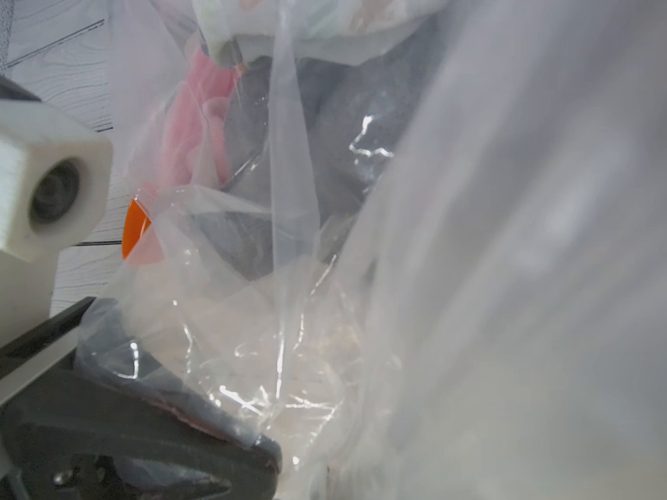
**Question:** how far away is the surface at [42, 140] from the camera in this shot
Give it in centimetres. Leave out the unit.
**Answer:** 7.9

**Question:** Checking: how far is the surface at [5, 60] from my camera right now? Give it in centimetres. Leave out the unit.
**Answer:** 55.1

**Question:** Estimate the distance from the camera to the surface at [12, 444]. Give it in centimetres. Leave out the unit.
**Answer:** 8.7

**Question:** Order the surface at [3, 430] and the surface at [74, 342] by distance to the camera: which is closest?
**Answer:** surface at [3, 430]

**Question:** How far is it from the surface at [12, 444] over to the surface at [55, 350]? Give it in centimetres. Leave out the unit.
**Answer:** 2.6

